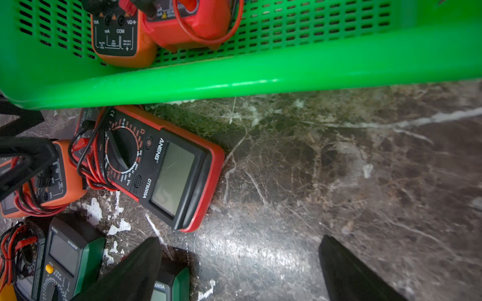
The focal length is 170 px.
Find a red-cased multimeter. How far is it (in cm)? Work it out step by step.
Location: (163, 165)
Edges: (137, 201), (173, 124)
Apparent span = √((173 - 137)² + (201 - 124)²) = 85 px
Real span ≈ 8.6 cm
Distance = focal length · real span / apparent span = 170 · 8.6 / 85 = 17.2 cm
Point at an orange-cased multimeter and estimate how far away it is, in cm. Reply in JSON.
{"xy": [59, 185], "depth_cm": 21.2}
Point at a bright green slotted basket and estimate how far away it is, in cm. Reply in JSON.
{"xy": [349, 55], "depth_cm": 6.0}
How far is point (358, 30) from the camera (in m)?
0.14
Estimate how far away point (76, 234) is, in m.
0.23
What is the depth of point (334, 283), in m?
0.08
